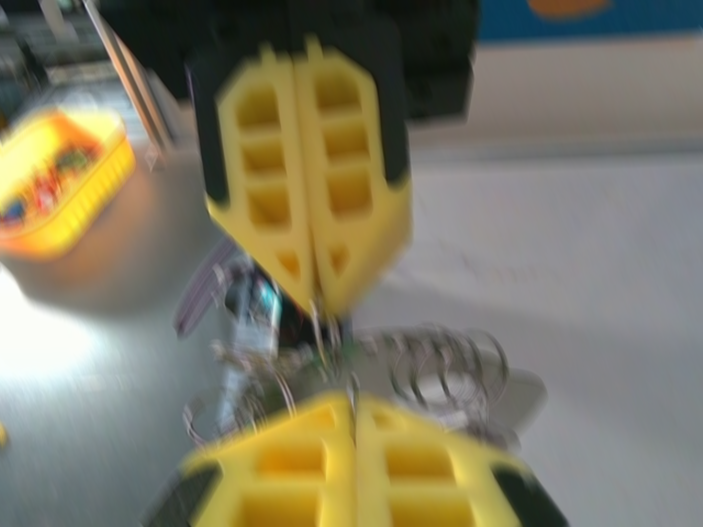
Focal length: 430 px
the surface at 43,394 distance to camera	0.434 m
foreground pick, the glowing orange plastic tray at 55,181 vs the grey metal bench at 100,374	the grey metal bench
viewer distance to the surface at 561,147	0.674 m
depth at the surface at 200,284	0.496 m
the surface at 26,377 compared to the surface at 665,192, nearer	the surface at 26,377
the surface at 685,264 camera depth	0.508 m
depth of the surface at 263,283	0.502 m
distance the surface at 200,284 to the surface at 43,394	0.188 m
